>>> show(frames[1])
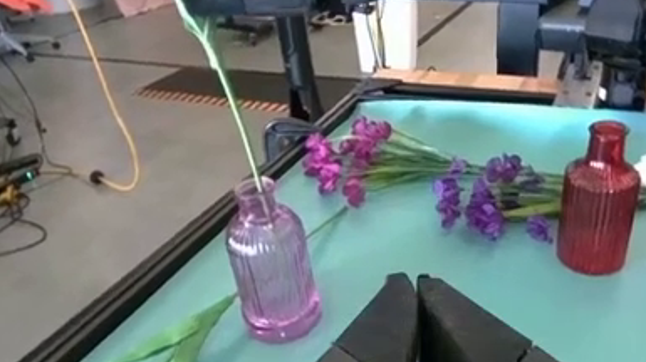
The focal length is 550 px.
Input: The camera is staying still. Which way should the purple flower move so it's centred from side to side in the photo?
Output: Left
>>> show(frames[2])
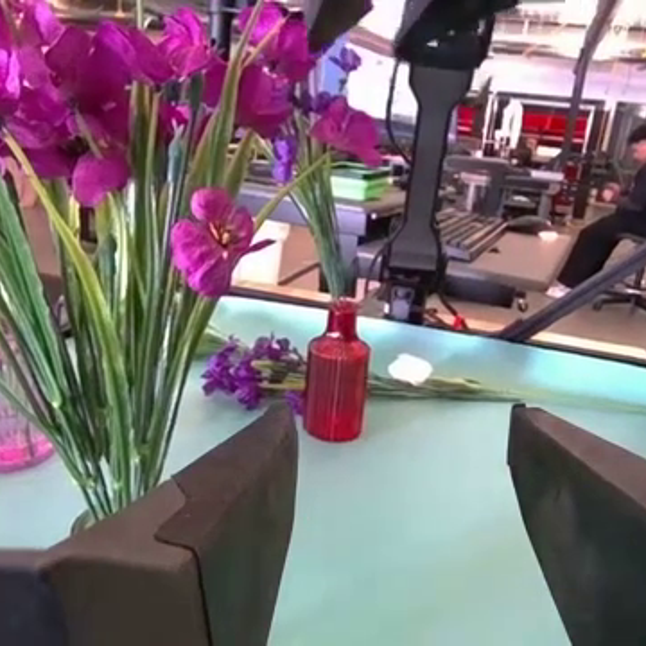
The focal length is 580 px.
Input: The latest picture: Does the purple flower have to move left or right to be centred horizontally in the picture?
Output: Right
